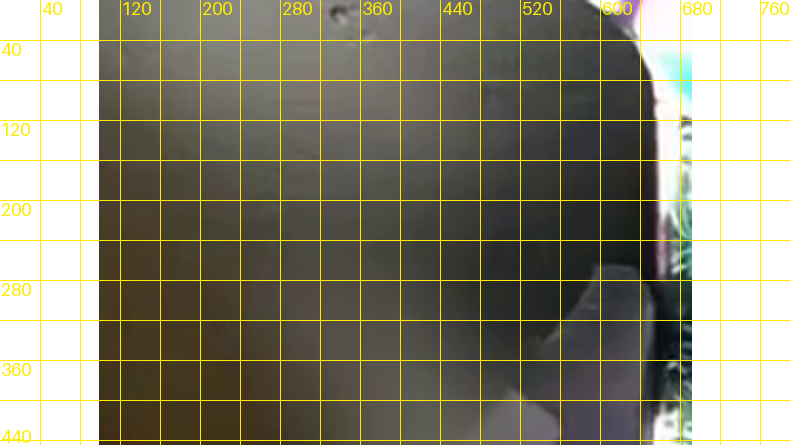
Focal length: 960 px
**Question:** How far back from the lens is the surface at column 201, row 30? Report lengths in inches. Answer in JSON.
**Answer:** {"result_in": 4.0}

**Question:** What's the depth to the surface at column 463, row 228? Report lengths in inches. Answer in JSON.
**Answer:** {"result_in": 4.1}

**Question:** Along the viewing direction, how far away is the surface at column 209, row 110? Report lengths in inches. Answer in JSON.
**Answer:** {"result_in": 4.1}

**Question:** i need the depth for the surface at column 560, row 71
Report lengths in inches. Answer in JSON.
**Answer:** {"result_in": 3.8}

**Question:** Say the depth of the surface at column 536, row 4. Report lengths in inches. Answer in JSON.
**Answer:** {"result_in": 3.8}

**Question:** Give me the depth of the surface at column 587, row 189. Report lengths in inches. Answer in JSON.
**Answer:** {"result_in": 3.9}

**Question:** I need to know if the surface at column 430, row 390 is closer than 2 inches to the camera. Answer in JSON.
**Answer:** {"result": false}

